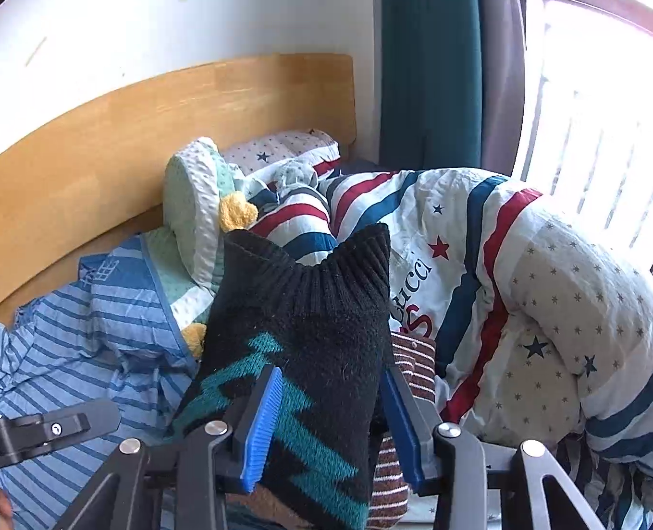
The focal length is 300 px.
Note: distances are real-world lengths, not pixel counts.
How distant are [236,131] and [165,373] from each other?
643 mm

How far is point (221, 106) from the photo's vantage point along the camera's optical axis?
26.71 inches

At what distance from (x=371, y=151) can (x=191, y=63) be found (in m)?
0.736

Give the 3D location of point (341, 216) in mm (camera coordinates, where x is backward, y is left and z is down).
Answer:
(-567, -29, -93)

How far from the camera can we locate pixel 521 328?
0.331 metres

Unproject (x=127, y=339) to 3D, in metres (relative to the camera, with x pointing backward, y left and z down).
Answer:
(-0.412, 0.342, 0.118)

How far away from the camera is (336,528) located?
0.136m

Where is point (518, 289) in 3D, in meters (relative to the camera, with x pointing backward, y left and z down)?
(-0.320, -0.245, 0.026)

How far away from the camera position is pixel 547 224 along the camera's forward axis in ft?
0.986

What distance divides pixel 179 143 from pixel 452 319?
0.732 meters

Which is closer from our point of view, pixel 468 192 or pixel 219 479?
pixel 219 479

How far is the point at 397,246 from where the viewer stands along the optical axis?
480 millimetres

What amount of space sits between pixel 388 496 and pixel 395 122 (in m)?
1.053

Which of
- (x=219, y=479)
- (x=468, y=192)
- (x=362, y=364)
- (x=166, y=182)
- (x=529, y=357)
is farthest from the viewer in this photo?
(x=166, y=182)

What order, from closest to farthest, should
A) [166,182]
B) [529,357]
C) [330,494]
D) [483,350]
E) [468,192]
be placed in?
[330,494], [529,357], [483,350], [468,192], [166,182]

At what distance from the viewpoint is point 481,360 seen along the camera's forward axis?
0.355 meters

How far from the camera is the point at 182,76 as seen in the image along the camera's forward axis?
1.858 feet

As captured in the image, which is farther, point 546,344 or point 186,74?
point 186,74

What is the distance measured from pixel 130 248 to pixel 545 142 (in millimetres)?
1436

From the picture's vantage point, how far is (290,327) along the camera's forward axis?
0.695 ft

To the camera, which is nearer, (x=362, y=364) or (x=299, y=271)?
(x=362, y=364)

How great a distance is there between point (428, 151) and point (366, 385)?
2.991 ft

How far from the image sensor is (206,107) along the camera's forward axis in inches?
25.77
